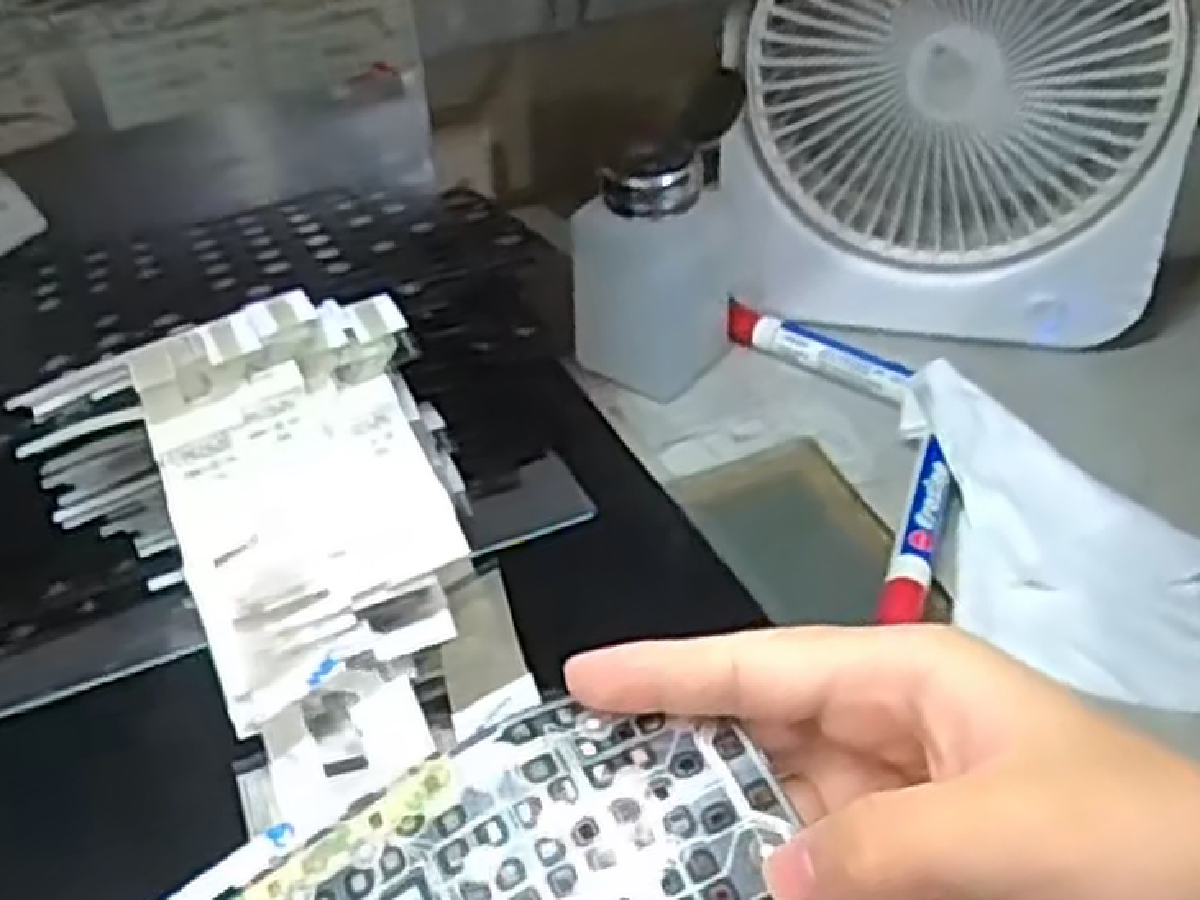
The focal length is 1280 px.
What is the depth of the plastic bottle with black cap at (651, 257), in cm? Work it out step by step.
Edge pixels: (647, 145), (656, 401)
Physical size ≈ 11.0 cm
Size in the image = √((656 − 647)² + (401 − 145)²) = 256 px
Distance from the camera = focal length × physical size / size in the image = 1280 × 11.0 / 256 = 55.0 cm
